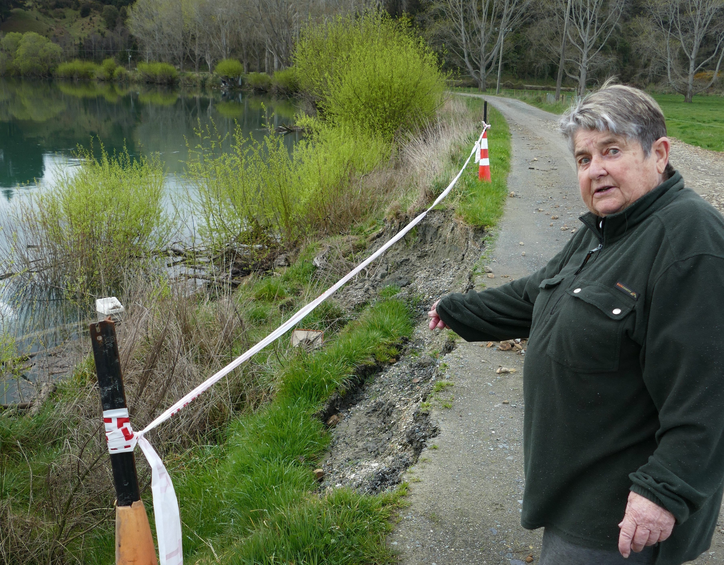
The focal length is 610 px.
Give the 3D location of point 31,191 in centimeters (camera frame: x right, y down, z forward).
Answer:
(-862, -237, 1581)

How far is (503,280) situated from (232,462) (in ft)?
11.3

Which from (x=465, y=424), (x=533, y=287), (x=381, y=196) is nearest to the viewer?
(x=533, y=287)

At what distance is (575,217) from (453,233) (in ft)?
6.61

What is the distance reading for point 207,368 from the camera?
6.27 metres

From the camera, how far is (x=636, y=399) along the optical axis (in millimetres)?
1820

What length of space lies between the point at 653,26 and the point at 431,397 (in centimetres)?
5899

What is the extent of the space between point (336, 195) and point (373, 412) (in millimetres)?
8160

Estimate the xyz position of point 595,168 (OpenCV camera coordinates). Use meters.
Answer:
(0.77, -0.37, 2.00)

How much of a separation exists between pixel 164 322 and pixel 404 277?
3.53m

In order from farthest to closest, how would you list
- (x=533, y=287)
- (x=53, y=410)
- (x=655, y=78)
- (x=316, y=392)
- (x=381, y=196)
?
(x=655, y=78)
(x=381, y=196)
(x=53, y=410)
(x=316, y=392)
(x=533, y=287)

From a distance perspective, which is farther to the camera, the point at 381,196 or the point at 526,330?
the point at 381,196

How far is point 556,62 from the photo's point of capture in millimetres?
63719

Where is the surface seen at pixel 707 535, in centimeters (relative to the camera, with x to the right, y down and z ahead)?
(105, 77, 184)

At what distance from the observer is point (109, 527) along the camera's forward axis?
4.80 m

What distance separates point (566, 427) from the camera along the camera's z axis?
6.37 ft

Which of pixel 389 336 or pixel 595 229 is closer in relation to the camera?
pixel 595 229

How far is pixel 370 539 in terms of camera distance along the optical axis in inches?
121

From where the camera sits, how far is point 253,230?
43.5ft

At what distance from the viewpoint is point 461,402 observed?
176 inches

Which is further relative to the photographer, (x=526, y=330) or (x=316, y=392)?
(x=316, y=392)

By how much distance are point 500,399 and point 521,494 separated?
109cm

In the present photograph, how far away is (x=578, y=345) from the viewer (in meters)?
1.87
